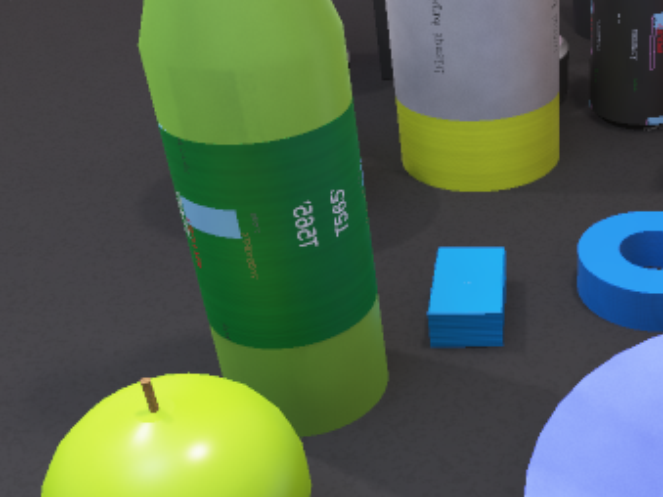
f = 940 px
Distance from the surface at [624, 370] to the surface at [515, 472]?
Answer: 55 mm
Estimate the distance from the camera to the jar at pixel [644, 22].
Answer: 491 mm
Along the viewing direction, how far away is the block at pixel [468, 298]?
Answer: 375 mm
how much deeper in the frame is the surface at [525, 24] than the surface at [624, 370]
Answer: 121 mm
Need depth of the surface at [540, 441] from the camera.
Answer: 299 mm
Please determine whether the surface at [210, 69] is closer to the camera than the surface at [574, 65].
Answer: yes
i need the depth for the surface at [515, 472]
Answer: 313 mm
